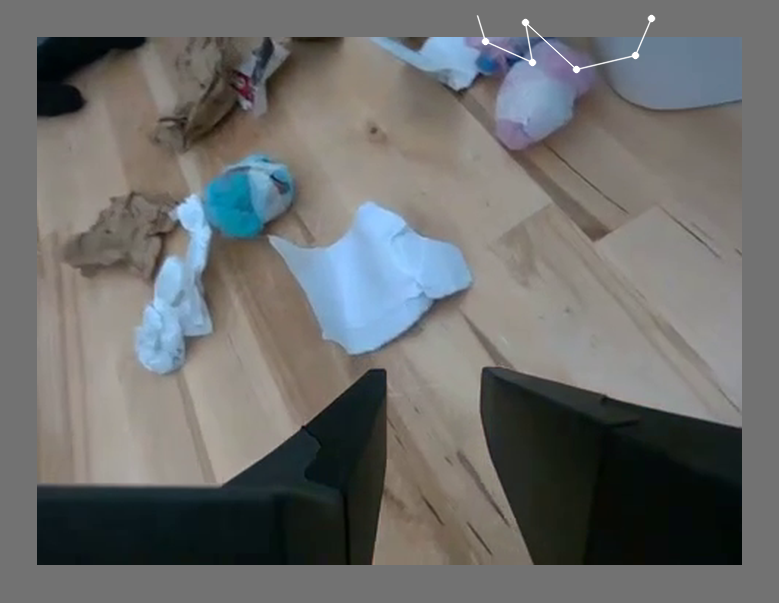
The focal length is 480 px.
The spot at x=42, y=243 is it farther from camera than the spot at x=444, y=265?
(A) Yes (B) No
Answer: A
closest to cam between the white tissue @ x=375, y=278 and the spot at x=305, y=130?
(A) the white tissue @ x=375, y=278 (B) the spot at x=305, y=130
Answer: A
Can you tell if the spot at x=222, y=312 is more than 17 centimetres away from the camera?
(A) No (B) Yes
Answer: B
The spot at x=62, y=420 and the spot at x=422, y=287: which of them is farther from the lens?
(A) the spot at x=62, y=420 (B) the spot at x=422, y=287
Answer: A
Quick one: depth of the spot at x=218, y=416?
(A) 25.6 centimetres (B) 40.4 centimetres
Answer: A
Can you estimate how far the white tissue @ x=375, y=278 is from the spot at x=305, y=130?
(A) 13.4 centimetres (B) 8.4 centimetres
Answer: A
